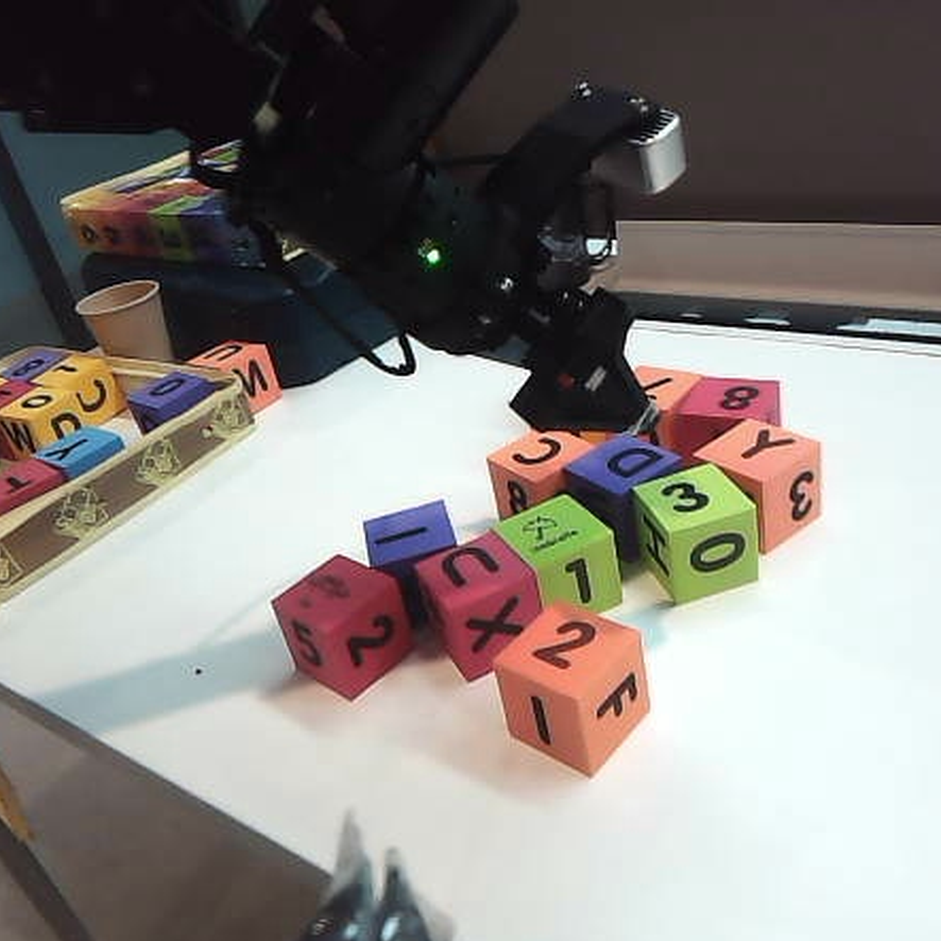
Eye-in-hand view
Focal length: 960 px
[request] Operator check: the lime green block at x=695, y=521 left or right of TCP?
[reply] right
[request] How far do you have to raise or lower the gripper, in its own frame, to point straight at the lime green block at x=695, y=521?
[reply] 19.2 cm down
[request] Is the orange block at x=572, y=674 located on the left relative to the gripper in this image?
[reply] no
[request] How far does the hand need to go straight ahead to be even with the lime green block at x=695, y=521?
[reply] approximately 37.3 cm
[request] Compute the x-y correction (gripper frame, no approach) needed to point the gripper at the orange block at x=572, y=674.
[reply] 5.2 cm right, 20.7 cm down
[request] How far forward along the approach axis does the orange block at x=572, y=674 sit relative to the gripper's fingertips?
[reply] approximately 26.7 cm
